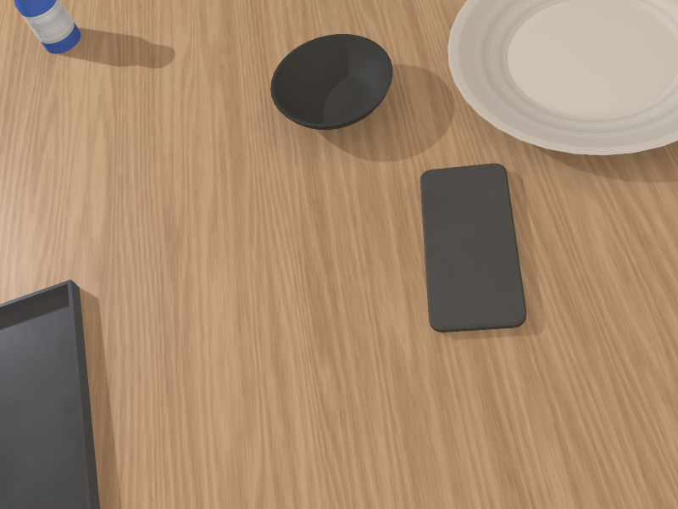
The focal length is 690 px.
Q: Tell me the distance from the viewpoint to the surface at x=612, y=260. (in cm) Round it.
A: about 53 cm
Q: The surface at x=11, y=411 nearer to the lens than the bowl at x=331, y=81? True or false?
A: true
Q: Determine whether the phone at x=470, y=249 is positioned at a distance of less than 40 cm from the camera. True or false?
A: false
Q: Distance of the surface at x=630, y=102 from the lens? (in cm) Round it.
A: about 59 cm
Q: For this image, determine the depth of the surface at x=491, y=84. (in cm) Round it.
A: about 62 cm
